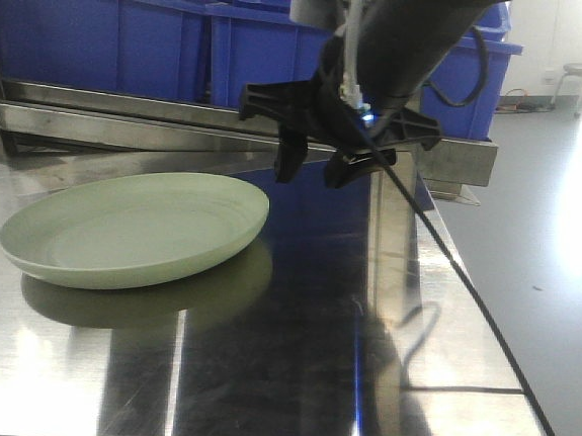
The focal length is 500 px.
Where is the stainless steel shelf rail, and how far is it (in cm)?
(69, 114), 76.6 cm
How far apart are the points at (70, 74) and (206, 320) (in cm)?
66.2
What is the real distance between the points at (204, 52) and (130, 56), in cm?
12.5
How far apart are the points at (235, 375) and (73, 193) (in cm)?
31.4
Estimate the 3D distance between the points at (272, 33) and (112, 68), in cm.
29.0
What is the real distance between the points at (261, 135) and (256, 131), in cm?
1.0
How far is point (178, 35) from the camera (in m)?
0.827
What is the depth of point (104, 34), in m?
0.819
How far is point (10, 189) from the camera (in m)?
0.794
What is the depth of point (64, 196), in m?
0.490
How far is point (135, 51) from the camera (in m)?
0.835
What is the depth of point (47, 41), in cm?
82.3
